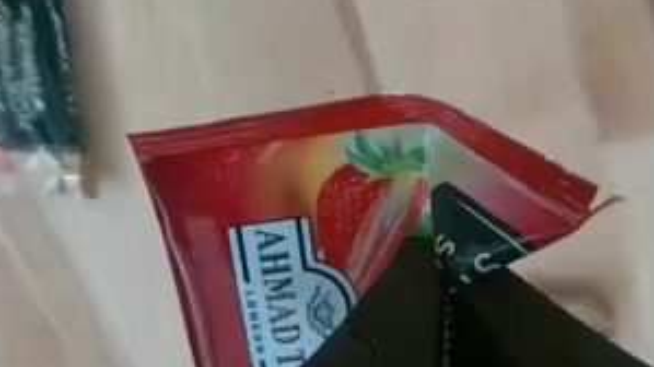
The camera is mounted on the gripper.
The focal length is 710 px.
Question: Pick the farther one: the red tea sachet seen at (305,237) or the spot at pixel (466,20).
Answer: the spot at pixel (466,20)

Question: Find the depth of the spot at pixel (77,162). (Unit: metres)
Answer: 0.177 metres

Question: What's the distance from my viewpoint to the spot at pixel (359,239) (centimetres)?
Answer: 9.9 centimetres

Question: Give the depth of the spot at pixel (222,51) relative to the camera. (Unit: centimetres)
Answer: 16.2 centimetres

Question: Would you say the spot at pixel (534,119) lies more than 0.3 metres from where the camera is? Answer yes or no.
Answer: no

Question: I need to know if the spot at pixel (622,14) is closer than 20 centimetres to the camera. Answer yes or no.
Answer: yes

